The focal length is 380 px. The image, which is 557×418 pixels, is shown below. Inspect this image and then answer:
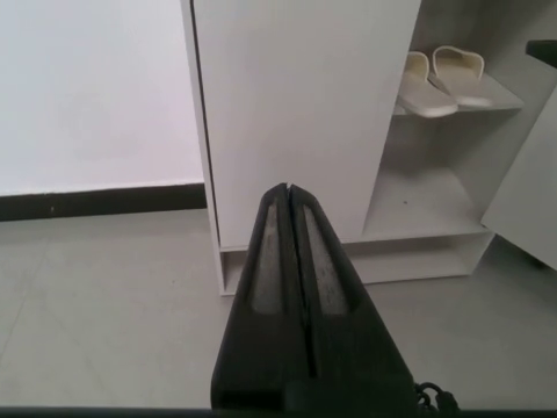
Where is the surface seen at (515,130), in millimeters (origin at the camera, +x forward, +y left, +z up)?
(518, -311, 103)

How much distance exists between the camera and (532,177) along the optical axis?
502 mm

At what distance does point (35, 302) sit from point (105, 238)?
157mm

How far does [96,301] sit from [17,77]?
0.370m

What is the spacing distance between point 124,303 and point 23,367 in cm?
16.1

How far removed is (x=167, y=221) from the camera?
73.3cm

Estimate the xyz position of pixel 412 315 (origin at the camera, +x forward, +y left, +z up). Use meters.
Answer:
(0.626, -0.215, -0.172)

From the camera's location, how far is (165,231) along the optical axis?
28.21 inches

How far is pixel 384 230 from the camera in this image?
1.908ft

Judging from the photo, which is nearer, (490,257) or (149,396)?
(149,396)

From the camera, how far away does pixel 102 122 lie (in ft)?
2.035

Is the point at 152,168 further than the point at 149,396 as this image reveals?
Yes

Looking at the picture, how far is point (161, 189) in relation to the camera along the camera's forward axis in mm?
715

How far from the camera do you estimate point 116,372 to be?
52.9 centimetres

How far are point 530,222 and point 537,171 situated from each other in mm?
71

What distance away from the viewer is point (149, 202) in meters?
0.730

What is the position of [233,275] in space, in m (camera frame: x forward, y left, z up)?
(0.640, 0.078, -0.113)

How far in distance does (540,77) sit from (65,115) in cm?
67.6

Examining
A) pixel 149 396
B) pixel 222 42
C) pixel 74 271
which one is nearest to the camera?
pixel 222 42

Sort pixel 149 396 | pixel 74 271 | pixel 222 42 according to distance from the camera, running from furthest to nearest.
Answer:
pixel 74 271 > pixel 149 396 > pixel 222 42

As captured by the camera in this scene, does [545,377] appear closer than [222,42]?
No

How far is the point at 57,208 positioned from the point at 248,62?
53.7cm

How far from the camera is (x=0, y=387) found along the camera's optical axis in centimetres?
50.1
